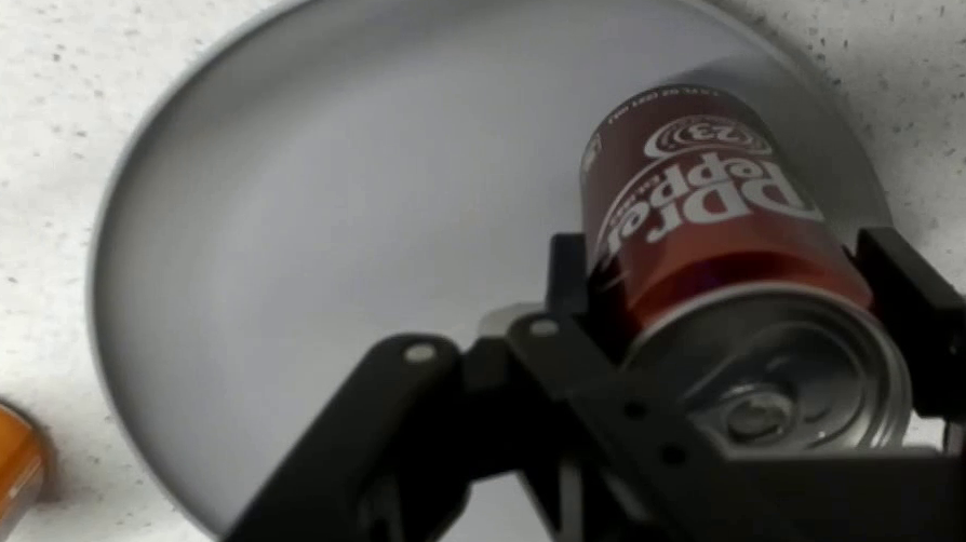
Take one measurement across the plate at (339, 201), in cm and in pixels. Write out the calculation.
Physical size ≈ 22.5 cm
Opposite edges: (93, 341), (755, 33)
Size in pixels = √((755 − 93)² + (341 − 33)²) = 730 px
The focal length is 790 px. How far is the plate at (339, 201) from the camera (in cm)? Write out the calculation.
Distance = focal length × physical size ÷ size in pixels = 790 × 22.5 ÷ 730 = 24.3 cm
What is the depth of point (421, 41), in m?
0.229
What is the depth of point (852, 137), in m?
0.238
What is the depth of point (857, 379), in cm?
13.8
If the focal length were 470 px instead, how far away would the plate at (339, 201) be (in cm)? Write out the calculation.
Distance = focal length × physical size ÷ size in pixels = 470 × 22.5 ÷ 730 = 14.5 cm
